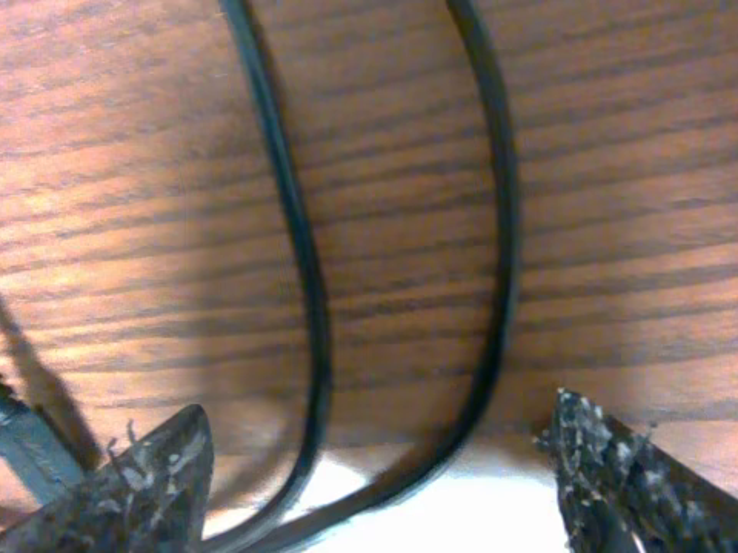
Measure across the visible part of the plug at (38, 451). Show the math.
Actual span ~ 1.3 cm
Edges: (13, 470), (59, 437)
Apparent span = sqrt((59 - 13)**2 + (470 - 437)**2) = 57 px
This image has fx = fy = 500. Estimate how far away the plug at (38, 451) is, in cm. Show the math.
Distance = focal length * actual span / apparent span = 500 * 1.3 / 57 = 11.4 cm
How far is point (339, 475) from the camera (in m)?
0.107
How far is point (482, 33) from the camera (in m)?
0.093
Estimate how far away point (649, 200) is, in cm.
9.3
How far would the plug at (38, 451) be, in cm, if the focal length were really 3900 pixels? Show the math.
Distance = focal length * actual span / apparent span = 3900 * 1.3 / 57 = 88.9 cm
